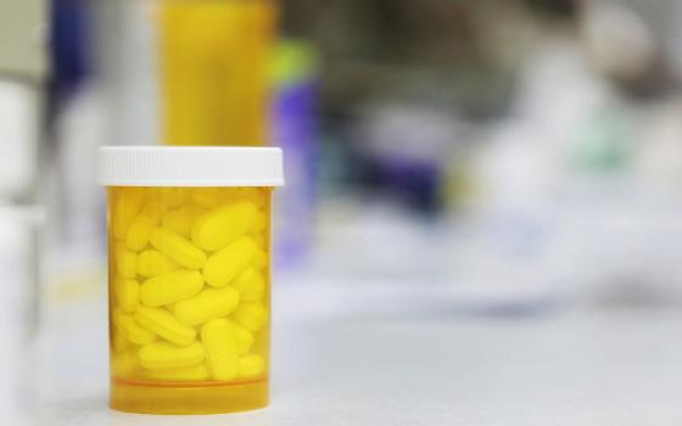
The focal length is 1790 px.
How wide must the gripper open to fit around the yellow pill at pixel column 224, row 225?

I'd estimate 0.9 centimeters.

I'm wondering whether the translucent orange plastic bottle at pixel column 190, row 276 is less wide than 7 centimeters.

Yes.

The bottle base at pixel column 188, row 397 from the yellow pill at pixel column 224, row 225, distance?

approx 4.4 centimeters

Tell me which is bigger: the translucent orange plastic bottle at pixel column 190, row 276 or the bottle base.

The translucent orange plastic bottle.

Is the white child-proof cap or the yellow pill at pixel column 224, row 225 the larger object?

I'd go with the white child-proof cap.

